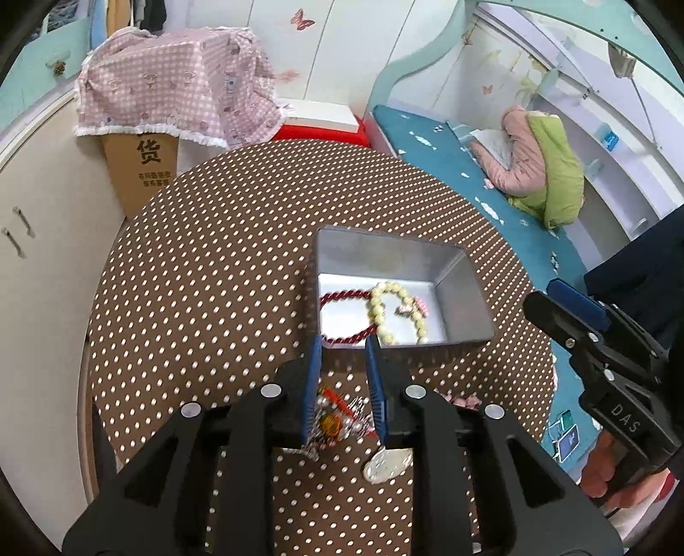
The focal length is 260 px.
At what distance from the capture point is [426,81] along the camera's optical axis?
3.920 feet

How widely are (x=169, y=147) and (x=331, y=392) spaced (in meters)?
0.934

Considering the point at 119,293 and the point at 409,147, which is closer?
the point at 119,293

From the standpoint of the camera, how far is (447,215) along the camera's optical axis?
0.367m

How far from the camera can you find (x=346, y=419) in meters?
0.174

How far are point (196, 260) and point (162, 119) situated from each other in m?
0.748

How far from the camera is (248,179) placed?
30.5 cm

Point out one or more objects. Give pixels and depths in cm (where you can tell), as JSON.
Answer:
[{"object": "dark red bead bracelet", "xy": [341, 297]}, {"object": "silver metal tin", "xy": [466, 314], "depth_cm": 22.0}, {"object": "cream bead bracelet", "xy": [381, 314]}, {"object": "amber stone", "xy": [331, 421], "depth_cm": 17.1}, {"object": "pale oval pendant", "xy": [387, 464], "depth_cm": 16.1}, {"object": "brown dotted round table", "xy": [240, 240], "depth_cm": 25.3}]

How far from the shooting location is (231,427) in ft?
0.203

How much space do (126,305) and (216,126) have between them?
2.169ft

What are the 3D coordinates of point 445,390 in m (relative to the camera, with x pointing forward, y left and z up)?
(0.216, -0.097, -0.107)

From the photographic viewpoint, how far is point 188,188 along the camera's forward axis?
27.3 cm

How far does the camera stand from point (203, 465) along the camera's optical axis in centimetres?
4.9

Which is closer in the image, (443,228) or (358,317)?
(358,317)

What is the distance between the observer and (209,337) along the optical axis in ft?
0.630

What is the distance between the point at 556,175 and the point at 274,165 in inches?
51.50

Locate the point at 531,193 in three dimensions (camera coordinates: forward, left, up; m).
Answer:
(1.009, -0.945, 0.405)
